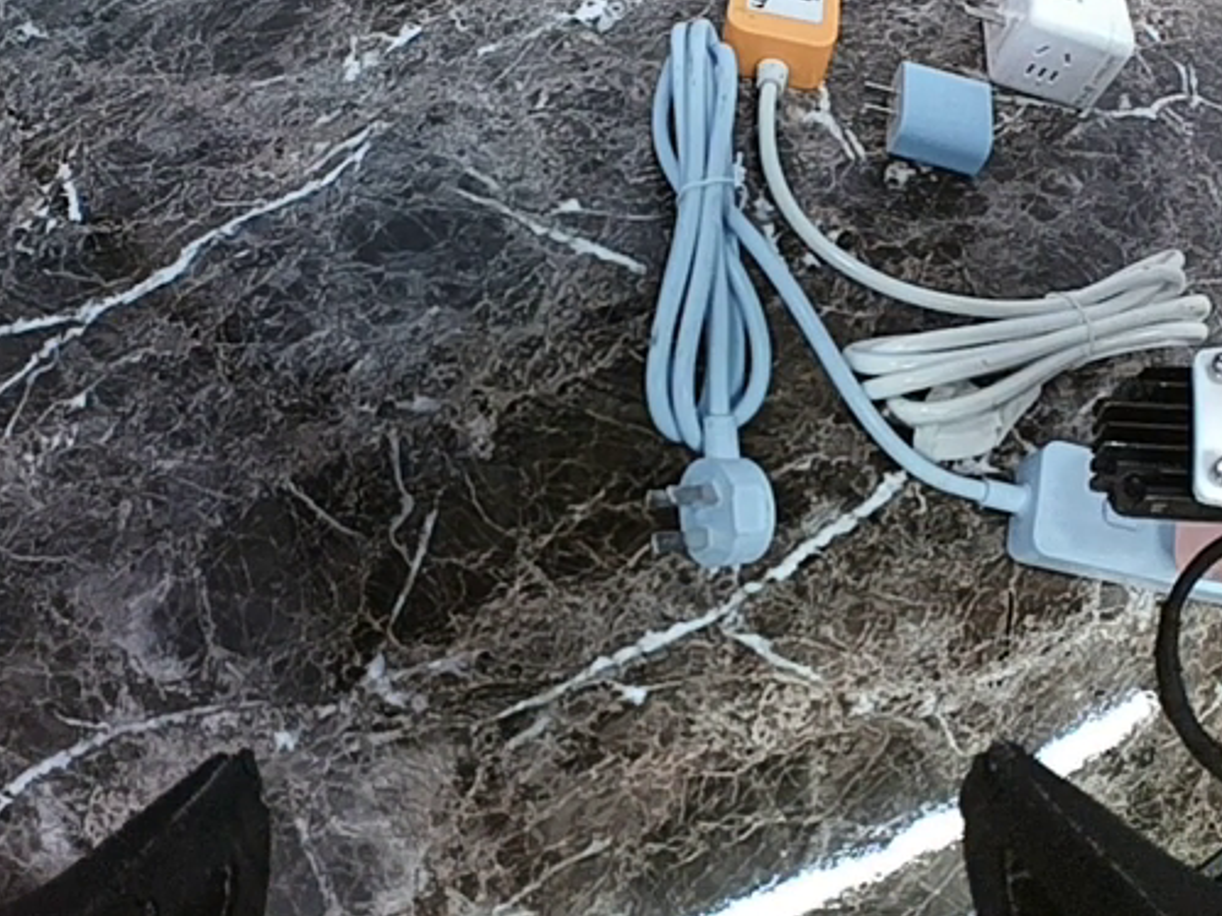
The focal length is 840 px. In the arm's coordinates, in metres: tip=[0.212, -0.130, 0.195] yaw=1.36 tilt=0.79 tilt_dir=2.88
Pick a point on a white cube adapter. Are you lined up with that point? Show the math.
White cube adapter: pixel (1059, 25)
Going straight down, the gripper lands at: (596, 725)
Offset right in the image: about 0.206 m
Offset up in the image: about 0.271 m
Image right, in the arm's axes = (cos(yaw), sin(yaw)) = (cos(1.36), sin(1.36)) = (0.209, 0.978)
Image up, in the arm's axes = (-sin(yaw), cos(yaw)) = (-0.978, 0.209)
Move = offset right * image right + offset up * image up = 0.206 * (0.209, 0.978) + 0.271 * (-0.978, 0.209) = (-0.222, 0.258) m
Goal = tip + move = (0.212, -0.130) + (-0.222, 0.258) = (-0.010, 0.128) m
Length of the move = sqrt((-0.222)^2 + 0.258^2) = 0.340 m
Lined up (within 0.02 m)? 0.340 >= 0.02, so no
